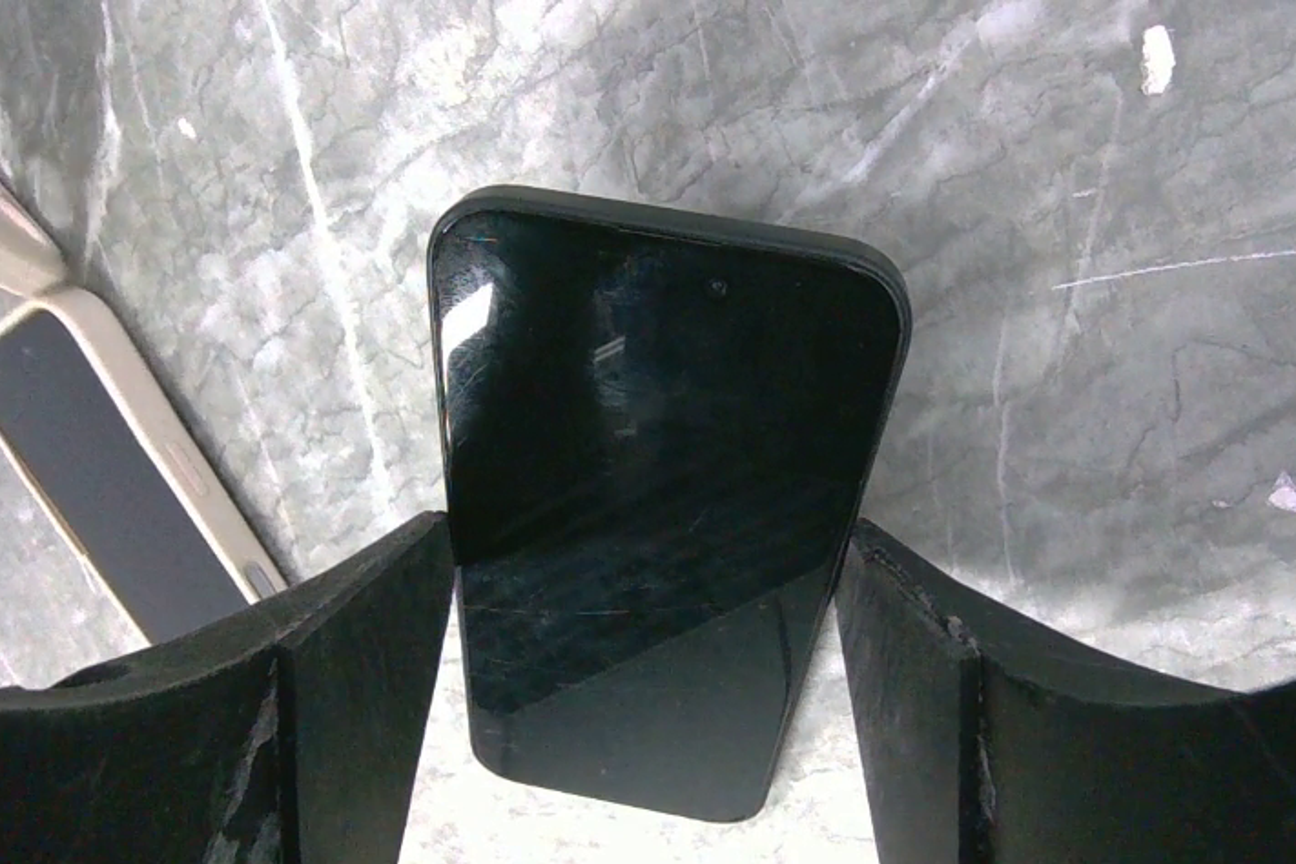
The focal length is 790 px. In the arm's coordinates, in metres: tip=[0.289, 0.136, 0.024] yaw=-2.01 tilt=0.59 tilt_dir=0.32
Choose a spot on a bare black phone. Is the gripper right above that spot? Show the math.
Bare black phone: at (669, 345)
Going straight down, the gripper lands at: (651, 533)
Offset right in the image ~ 0.012 m
Offset up in the image ~ 0.043 m
Image right, in the arm's axes = (cos(yaw), sin(yaw)) = (cos(-2.01), sin(-2.01)) = (-0.425, -0.905)
Image up, in the arm's axes = (-sin(yaw), cos(yaw)) = (0.905, -0.425)
Move = offset right * image right + offset up * image up = 0.012 * (-0.425, -0.905) + 0.043 * (0.905, -0.425) = (0.034, -0.029) m
Target = tip + move = (0.289, 0.136) + (0.034, -0.029) = (0.323, 0.107) m
Distance to move = sqrt(0.034**2 + (-0.029)**2) = 0.045 m
Lined up (within 0.02 m)? 0.045 >= 0.02, so no
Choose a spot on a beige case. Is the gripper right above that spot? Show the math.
Beige case: at (73, 305)
Going straight down, the gripper lands at: (651, 533)
Offset right in the image ~ -0.172 m
Offset up in the image ~ 0.023 m
Image right, in the arm's axes = (cos(yaw), sin(yaw)) = (cos(-2.01), sin(-2.01)) = (-0.425, -0.905)
Image up, in the arm's axes = (-sin(yaw), cos(yaw)) = (0.905, -0.425)
Move = offset right * image right + offset up * image up = -0.172 * (-0.425, -0.905) + 0.023 * (0.905, -0.425) = (0.094, 0.146) m
Target = tip + move = (0.289, 0.136) + (0.094, 0.146) = (0.383, 0.282) m
Distance to move = sqrt(0.094**2 + 0.146**2) = 0.174 m
Lined up (within 0.02 m)? 0.174 >= 0.02, so no
